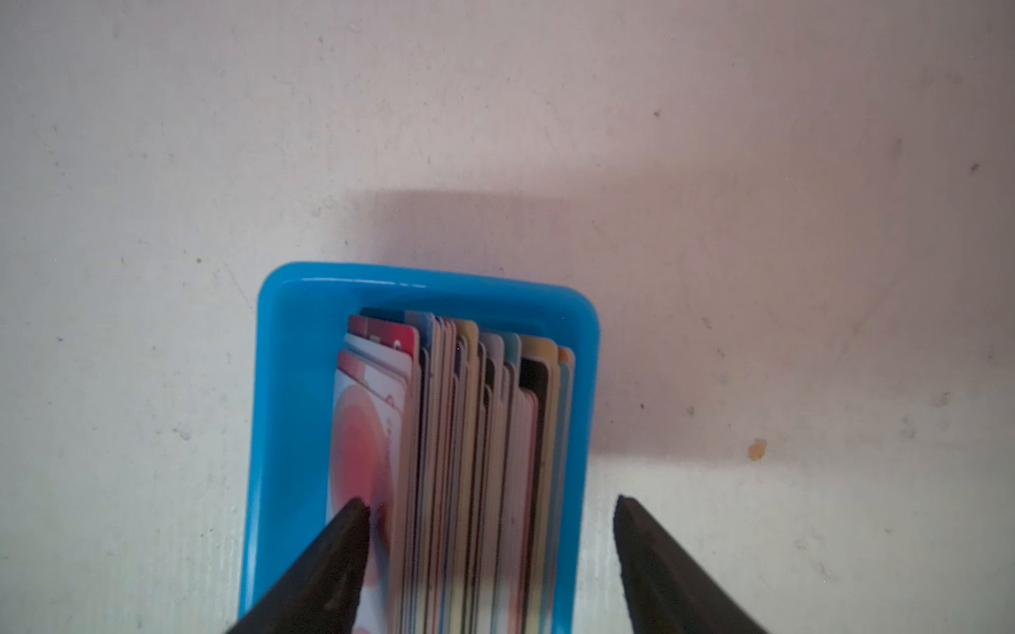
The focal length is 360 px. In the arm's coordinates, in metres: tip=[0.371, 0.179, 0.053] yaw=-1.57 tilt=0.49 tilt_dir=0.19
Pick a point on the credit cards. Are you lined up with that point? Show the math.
Credit cards: pixel (467, 439)
Where the gripper would land: (482, 518)
Error right in the image ≈ -0.003 m
Error up in the image ≈ 0.022 m
Image right, in the arm's axes = (cos(yaw), sin(yaw)) = (cos(-1.57), sin(-1.57)) = (0.001, -1.000)
Image up, in the arm's axes = (-sin(yaw), cos(yaw)) = (1.000, 0.001)
Move = error right · image right + error up · image up = -0.003 · (0.001, -1.000) + 0.022 · (1.000, 0.001) = (0.022, 0.003) m
Target = tip + move = (0.371, 0.179) + (0.022, 0.003) = (0.393, 0.182) m
Length of the move = √(0.022² + 0.003²) = 0.022 m
Lined up (within 0.02 m)? 0.022 ≥ 0.02, so no
